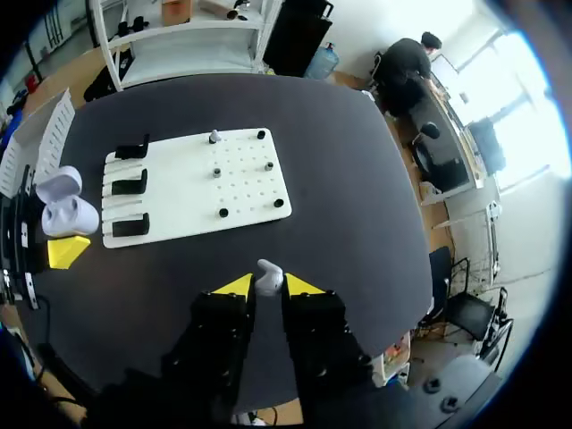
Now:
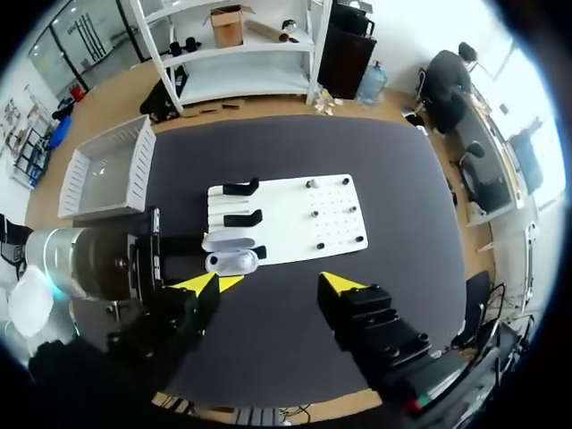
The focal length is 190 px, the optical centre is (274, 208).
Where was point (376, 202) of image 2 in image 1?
[304, 160]
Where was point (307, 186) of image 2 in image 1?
[211, 141]
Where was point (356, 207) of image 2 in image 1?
[273, 164]
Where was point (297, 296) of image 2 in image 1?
[197, 281]
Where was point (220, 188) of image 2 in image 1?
[115, 152]
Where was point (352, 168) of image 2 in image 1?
[273, 122]
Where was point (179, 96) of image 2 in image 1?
[121, 78]
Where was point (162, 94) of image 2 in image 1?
[106, 78]
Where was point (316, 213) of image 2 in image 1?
[218, 171]
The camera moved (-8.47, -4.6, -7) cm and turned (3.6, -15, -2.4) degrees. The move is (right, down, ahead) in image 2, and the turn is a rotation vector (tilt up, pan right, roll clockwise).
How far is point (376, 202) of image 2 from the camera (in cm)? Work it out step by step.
Match in image 1: (304, 160)
Lens distortion: too large to triangulate
Depth by eye ≈ 36.5 cm
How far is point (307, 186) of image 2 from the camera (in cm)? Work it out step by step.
Match in image 1: (211, 141)
Lens distortion: too large to triangulate
Depth by eye ≈ 36.3 cm
